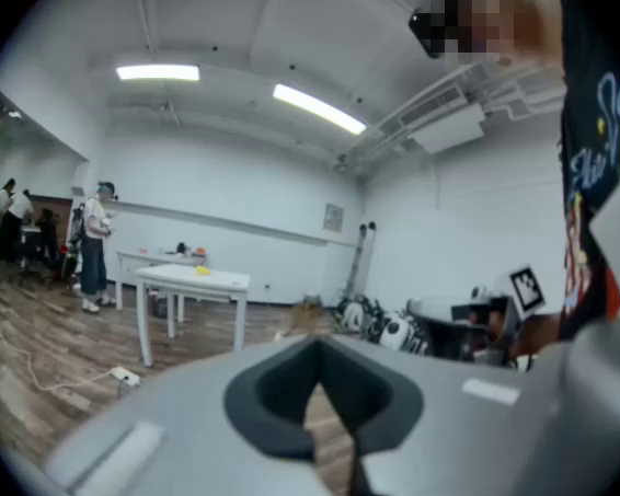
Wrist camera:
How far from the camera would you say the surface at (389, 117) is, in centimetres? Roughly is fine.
~171 centimetres
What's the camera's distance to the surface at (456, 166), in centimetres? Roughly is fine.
~176 centimetres
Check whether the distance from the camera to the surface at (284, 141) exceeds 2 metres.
yes
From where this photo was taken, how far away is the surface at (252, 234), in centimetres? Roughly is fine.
~293 centimetres
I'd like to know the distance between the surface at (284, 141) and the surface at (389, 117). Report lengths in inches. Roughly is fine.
~75 inches
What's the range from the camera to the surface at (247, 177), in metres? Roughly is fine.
~2.77 metres
